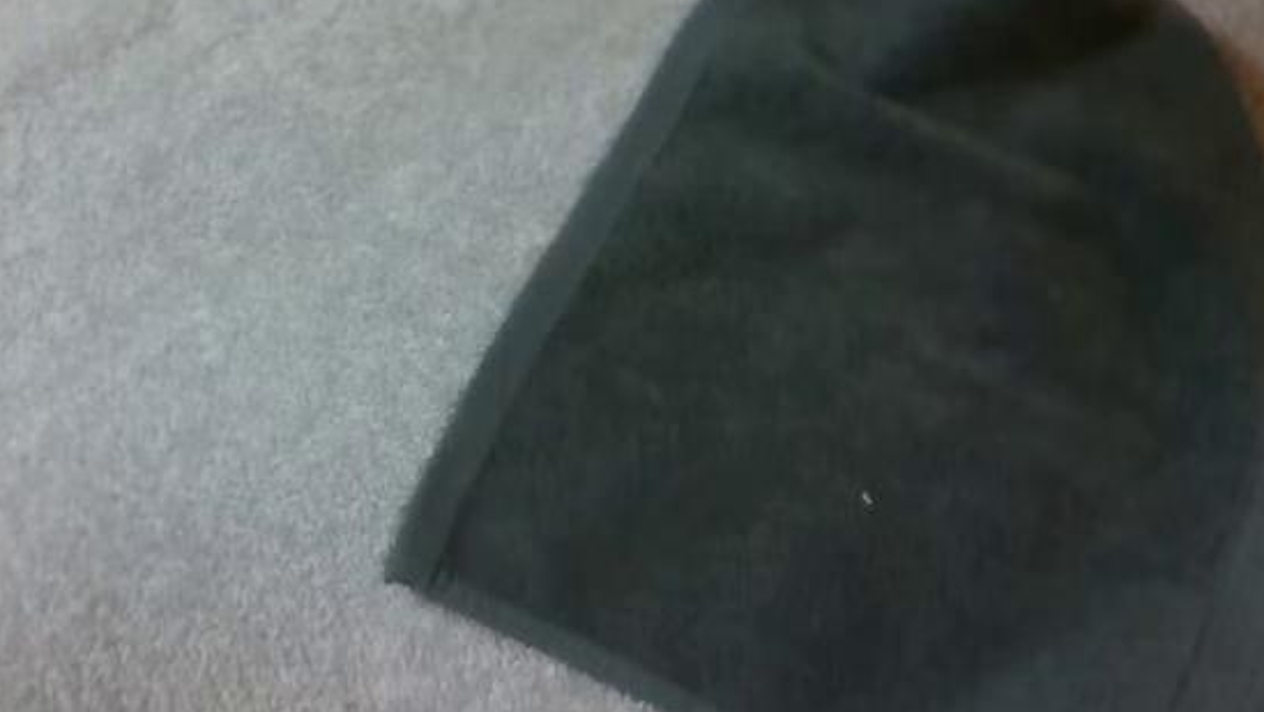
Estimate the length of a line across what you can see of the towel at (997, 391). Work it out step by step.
Real span ≈ 18.8 cm
Opposite edges: (588, 187), (1245, 516)
Span in the image = √((1245 - 588)² + (516 - 187)²) = 735 px
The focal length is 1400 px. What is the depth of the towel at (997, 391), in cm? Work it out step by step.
Distance = focal length · real span / span in the image = 1400 · 18.8 / 735 = 35.8 cm
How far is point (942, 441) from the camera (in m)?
0.36
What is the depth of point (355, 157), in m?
0.36
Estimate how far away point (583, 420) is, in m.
0.35
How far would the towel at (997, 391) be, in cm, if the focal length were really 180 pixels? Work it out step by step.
Distance = focal length · real span / span in the image = 180 · 18.8 / 735 = 4.6 cm
